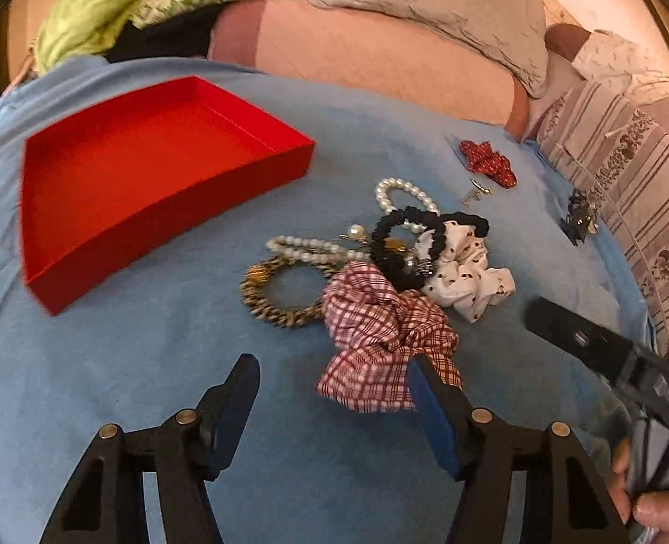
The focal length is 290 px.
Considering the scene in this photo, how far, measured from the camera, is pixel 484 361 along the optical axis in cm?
17.2

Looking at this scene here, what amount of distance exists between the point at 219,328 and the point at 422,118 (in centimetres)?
49.6

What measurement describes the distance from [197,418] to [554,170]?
2.781ft

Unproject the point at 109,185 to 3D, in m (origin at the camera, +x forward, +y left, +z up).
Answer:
(0.179, 0.190, 0.076)

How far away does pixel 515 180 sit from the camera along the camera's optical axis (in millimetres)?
359

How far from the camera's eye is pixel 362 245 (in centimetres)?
21.3

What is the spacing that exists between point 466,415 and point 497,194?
0.368m

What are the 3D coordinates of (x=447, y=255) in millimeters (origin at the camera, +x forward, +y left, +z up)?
(188, -79, 12)

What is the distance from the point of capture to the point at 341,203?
23.7 cm

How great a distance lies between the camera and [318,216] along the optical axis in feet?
0.718

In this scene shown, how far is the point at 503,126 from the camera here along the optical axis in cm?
59.7

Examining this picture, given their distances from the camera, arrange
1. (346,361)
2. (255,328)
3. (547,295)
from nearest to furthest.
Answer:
(346,361)
(255,328)
(547,295)

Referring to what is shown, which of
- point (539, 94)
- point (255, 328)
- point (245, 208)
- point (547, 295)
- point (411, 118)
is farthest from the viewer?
point (539, 94)

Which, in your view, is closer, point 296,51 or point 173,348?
point 173,348

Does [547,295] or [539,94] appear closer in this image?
[547,295]

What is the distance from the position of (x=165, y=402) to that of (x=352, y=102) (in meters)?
0.462

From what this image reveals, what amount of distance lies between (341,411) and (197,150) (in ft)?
0.815

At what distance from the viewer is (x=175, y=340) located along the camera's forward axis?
0.132m

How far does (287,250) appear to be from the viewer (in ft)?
0.589

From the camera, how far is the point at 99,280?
13.3cm

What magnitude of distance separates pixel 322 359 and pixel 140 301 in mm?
111

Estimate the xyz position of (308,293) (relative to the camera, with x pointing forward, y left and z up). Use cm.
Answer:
(17.4, 1.6, -1.3)

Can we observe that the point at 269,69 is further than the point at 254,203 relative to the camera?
Yes
